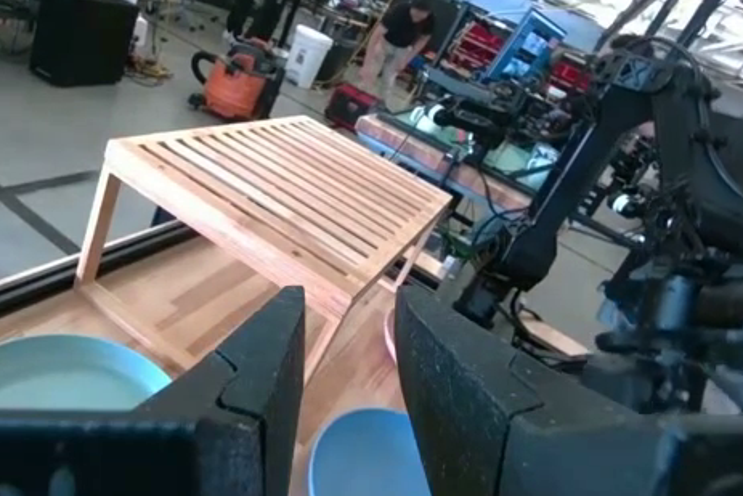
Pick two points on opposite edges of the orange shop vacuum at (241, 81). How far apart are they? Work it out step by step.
Real size ≈ 57.4 cm
Edge pixels: (199, 81), (281, 81)
Apparent size = 281 - 199 = 82 px
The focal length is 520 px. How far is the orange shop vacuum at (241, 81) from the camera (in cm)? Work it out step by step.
Distance from the camera = focal length × real size / apparent size = 520 × 57.4 / 82 = 364.0 cm
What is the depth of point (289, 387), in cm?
7.8
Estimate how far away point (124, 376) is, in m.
0.45
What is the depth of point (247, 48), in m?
3.55
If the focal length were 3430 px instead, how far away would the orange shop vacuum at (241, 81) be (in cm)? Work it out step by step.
Distance from the camera = focal length × real size / apparent size = 3430 × 57.4 / 82 = 2401.0 cm
